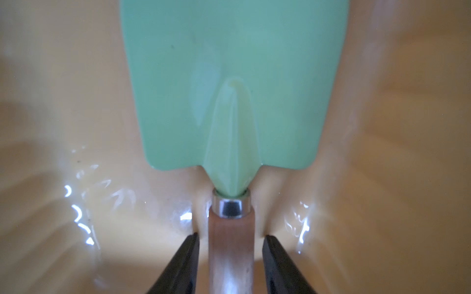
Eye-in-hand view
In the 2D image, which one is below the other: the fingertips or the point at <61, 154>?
The fingertips.

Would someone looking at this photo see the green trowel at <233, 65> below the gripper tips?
No.

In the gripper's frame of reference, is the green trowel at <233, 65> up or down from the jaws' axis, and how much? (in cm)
Up: 8.6 cm.

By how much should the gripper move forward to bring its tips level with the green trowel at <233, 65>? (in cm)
~0.6 cm.

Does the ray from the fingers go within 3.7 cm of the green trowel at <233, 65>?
No.

